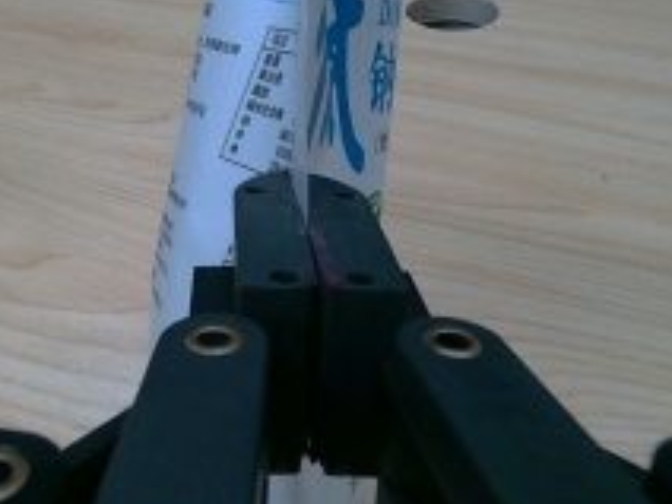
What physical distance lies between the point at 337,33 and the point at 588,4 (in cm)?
32.1

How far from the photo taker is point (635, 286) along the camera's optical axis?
23.4cm

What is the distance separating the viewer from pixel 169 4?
40.4 centimetres

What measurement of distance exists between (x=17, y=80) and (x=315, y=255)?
0.316 m

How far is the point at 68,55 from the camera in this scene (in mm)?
360

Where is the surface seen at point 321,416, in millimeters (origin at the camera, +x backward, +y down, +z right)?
(-83, 19, -2)

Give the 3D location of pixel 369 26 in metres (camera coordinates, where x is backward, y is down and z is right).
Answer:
(-0.117, -0.038, 0.005)

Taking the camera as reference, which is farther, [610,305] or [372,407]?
[610,305]

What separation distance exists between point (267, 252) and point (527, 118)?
0.796ft

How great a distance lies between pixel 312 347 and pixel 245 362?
0.016 metres

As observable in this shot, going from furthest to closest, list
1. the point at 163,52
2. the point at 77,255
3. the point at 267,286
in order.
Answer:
1. the point at 163,52
2. the point at 77,255
3. the point at 267,286

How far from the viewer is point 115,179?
0.278 meters

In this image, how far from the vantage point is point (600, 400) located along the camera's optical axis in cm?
20.2

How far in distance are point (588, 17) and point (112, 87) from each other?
0.815 feet

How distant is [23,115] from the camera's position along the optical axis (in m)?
0.315

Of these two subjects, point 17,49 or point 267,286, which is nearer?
point 267,286

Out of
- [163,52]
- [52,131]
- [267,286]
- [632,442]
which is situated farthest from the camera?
[163,52]

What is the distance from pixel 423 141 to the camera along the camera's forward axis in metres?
0.294

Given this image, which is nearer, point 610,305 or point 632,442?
point 632,442

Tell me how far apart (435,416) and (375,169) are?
0.077m

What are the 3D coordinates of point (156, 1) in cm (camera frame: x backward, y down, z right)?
(-40.7, -15.5, -11.1)

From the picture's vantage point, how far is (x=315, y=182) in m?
0.112

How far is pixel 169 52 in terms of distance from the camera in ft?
1.174
